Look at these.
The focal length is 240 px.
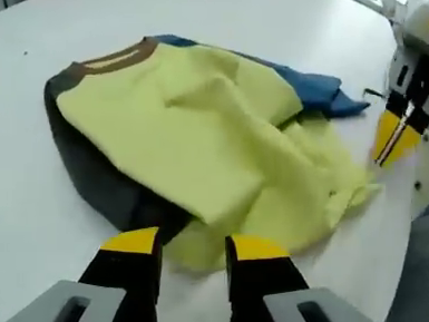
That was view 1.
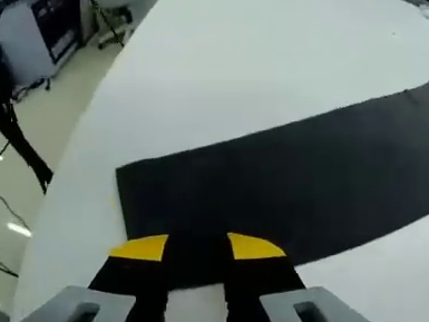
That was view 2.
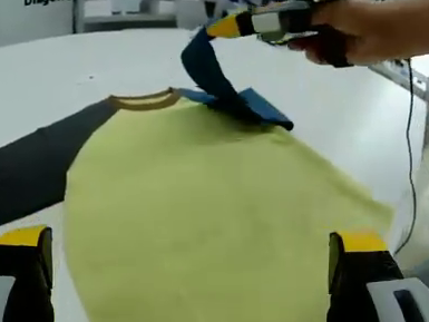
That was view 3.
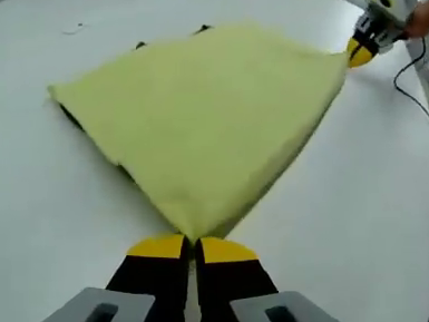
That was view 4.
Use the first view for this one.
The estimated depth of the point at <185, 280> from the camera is 14.5 centimeters.
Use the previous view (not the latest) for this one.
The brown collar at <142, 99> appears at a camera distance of 39.3 centimeters.
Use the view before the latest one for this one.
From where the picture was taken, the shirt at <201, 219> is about 22.7 centimeters away.
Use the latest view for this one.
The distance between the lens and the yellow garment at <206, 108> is 19.8 centimeters.
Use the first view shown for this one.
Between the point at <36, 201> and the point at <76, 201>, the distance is 3.9 centimeters.
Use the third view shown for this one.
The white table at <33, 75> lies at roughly 41.4 centimeters from the camera.
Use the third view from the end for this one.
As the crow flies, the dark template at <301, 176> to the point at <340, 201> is 3.6 centimeters.
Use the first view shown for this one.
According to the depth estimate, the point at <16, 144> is 18.0 centimeters from the camera.
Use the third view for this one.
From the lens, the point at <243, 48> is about 92.4 centimeters away.
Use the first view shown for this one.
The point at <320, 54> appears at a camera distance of 39.3 centimeters.
